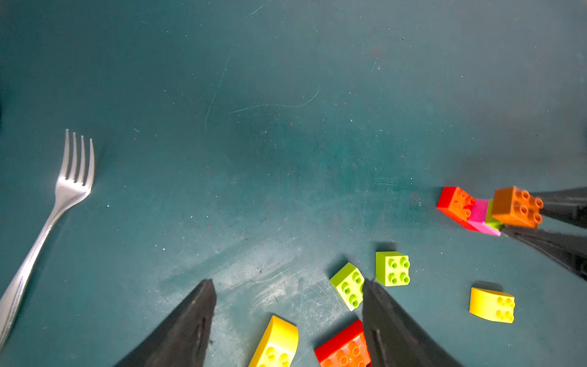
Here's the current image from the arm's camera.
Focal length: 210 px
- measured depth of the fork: 18.4 cm
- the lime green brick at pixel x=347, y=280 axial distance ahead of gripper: 9.2 cm
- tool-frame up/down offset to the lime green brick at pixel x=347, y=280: 10.8 cm down
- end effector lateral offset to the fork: 19.7 cm to the left
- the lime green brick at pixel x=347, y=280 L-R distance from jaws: 6.2 cm to the right
